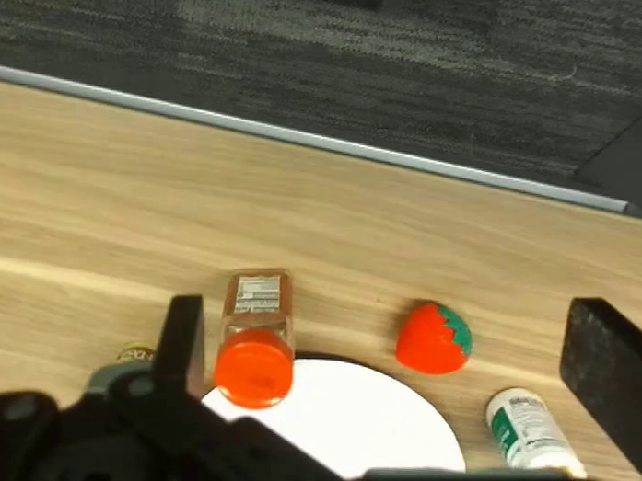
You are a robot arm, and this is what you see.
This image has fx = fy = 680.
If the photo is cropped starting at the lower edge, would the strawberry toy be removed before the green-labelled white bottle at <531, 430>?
no

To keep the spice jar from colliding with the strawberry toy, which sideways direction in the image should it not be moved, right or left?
right

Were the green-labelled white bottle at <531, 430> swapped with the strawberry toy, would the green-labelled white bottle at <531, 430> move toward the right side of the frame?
no

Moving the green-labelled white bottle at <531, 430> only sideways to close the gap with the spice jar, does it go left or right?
left

